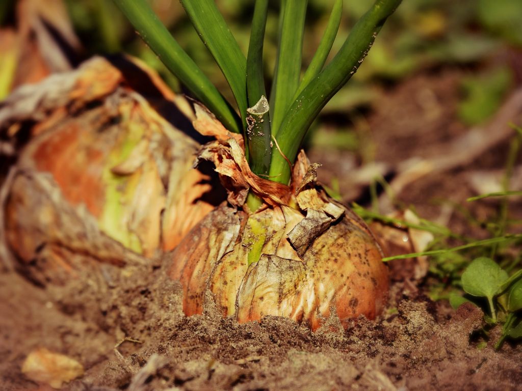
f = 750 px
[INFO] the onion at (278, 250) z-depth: 258 millimeters.
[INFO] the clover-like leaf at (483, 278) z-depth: 260 millimeters.
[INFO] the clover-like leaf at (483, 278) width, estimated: 16 millimeters.
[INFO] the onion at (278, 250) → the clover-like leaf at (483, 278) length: 72 millimeters.
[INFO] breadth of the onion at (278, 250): 70 millimeters.
